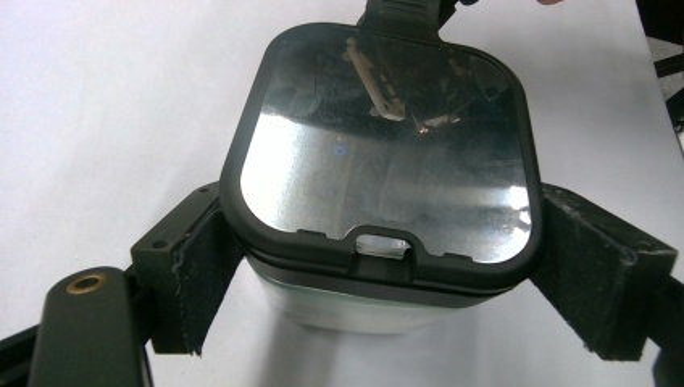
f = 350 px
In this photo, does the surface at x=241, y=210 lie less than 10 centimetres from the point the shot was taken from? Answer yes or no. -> yes
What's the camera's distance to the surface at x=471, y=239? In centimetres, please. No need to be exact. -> Its depth is about 7 centimetres.
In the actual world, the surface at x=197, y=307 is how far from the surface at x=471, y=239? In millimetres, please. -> About 61 millimetres, straight-line.
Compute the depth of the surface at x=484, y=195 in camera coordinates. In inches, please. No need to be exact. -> Roughly 3 inches from the viewpoint.
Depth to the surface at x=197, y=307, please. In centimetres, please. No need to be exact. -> 8 centimetres, roughly.
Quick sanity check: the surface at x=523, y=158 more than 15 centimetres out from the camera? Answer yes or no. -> no
